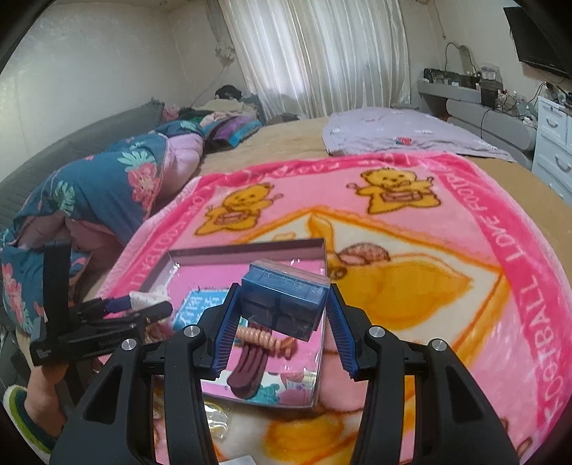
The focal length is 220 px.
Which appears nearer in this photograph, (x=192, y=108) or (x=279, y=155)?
(x=279, y=155)

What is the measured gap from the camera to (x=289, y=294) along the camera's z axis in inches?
3.89

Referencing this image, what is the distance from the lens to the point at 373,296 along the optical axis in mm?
255

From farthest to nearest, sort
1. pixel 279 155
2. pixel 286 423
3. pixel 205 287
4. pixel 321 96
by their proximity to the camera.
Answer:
1. pixel 321 96
2. pixel 279 155
3. pixel 205 287
4. pixel 286 423

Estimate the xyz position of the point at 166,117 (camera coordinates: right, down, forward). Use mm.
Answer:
(-1127, -1122, 1657)

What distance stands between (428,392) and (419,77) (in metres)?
3.130

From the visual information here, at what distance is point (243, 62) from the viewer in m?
1.992

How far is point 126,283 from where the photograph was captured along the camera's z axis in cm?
39.7

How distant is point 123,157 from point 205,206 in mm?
311

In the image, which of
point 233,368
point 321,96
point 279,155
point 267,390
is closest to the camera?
point 267,390

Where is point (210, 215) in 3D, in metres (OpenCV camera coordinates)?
(-0.190, -0.051, 0.544)

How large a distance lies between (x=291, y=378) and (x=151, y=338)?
19.5 centimetres

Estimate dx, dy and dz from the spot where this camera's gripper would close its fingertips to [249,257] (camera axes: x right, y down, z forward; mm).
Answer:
(-58, -1, 225)

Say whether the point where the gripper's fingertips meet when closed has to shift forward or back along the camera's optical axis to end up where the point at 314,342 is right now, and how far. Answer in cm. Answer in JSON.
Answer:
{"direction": "forward", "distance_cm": 9.3}

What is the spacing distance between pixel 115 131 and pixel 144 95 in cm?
74.9

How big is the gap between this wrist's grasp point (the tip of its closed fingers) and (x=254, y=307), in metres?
0.027

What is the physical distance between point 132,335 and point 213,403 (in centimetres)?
11.6

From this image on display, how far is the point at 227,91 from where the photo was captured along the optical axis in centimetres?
218.4

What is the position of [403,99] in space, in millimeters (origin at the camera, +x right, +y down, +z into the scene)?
(1467, -1665, 2017)

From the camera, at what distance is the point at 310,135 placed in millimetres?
1014

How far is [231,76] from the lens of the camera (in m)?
2.143

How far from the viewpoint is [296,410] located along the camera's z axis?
165mm

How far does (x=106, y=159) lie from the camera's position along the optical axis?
0.451 meters

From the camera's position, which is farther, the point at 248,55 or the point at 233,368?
the point at 248,55

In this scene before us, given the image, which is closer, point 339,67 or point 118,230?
point 118,230

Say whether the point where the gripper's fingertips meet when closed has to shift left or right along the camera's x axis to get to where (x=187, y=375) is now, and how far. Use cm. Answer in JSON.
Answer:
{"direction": "left", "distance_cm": 3.0}
